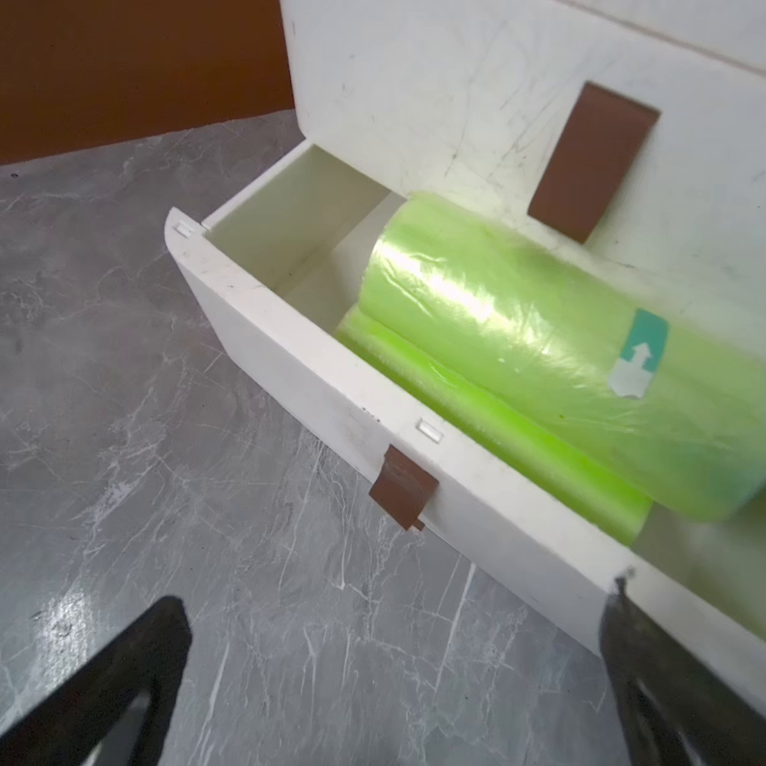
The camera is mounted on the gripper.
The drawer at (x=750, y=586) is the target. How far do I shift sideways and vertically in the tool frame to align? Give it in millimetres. 127 millimetres to the right / 43 millimetres down
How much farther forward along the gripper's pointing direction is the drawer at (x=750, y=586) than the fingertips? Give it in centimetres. 4.3 centimetres
